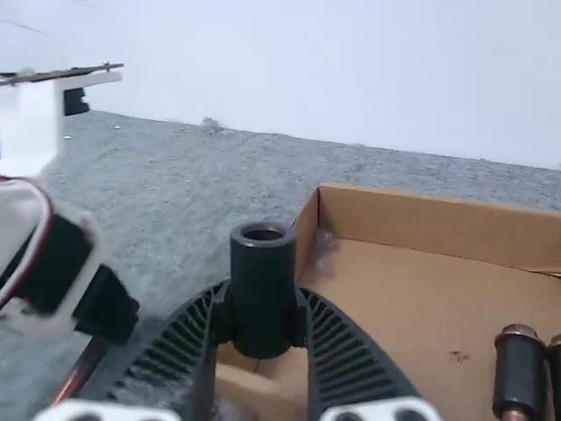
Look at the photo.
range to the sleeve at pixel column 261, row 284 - 10.5 centimeters
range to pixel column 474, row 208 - 24.2 centimeters
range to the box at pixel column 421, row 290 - 23.7 centimeters
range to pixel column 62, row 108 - 16.1 centimeters
